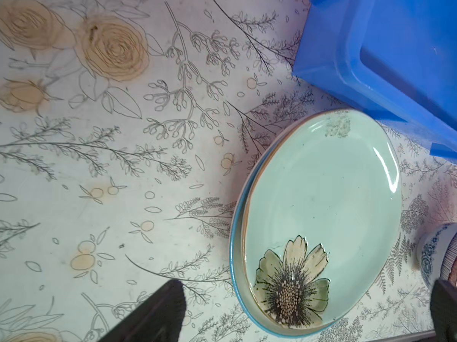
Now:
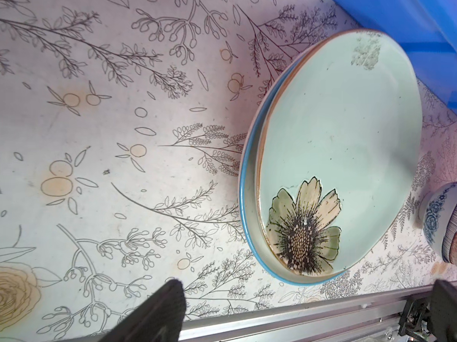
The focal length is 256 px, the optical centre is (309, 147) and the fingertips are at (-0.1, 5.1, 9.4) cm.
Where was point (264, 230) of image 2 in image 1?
[252, 290]
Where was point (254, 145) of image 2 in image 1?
[241, 215]
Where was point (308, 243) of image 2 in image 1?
[297, 297]
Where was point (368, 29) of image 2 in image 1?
[335, 108]
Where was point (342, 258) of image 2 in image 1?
[331, 308]
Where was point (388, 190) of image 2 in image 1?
[375, 239]
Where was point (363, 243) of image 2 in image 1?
[352, 292]
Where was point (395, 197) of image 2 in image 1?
[382, 245]
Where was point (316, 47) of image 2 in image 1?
[291, 130]
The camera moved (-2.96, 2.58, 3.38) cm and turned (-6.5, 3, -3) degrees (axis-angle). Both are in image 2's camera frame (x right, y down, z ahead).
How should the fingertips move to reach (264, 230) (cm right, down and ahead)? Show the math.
Same point in image 1: (252, 290)
Lens distortion: small
Without the rotation = (252, 290) rotated by (6.5, -3, 3) degrees = (235, 252)
Disparity in x = 235 − 264 = -29 px
Pixels from centre = 235 − 309 = -74 px
Depth = (focal length × move right − pixels from centre × move ahead) ÷ disparity = (256 × (-2.96) − (-74) × 3.38) ÷ (-29) = (-757.76 − (-250.12)) ÷ (-29) = -507.64 ÷ (-29) = 17.5 cm
Right of the camera ≈ -3.1 cm
Down from the camera ≈ 5.3 cm
From the fingertips = (right, down, depth) − fingertips = (-3.1, 5.3, 17.5) − (-0.1, 5.1, 9.4) = (-3.0, 0.2, 8.1) cm
Is that point where the fingertips would close? no
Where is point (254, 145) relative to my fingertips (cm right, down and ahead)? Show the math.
Same point in image 1: (241, 215)
Lens distortion: small, but non-square pixels can throw off triangulation
Depth ≈ 15.8 cm
Right of the camera = (x − centre x) × depth ÷ focal length = (254 − 309) × 15.8 ÷ 256 = -3.4 cm
Down from the camera = (y − centre y) × depth ÷ focal length = (145 − 147) × 15.8 ÷ 256 = -0.1 cm
From the fingertips = (right, down, depth) − fingertips = (-3.4, -0.1, 15.8) − (-0.1, 5.1, 9.4) = (-3.3, -5.2, 6.4) cm
Is that point where the fingertips would close? no
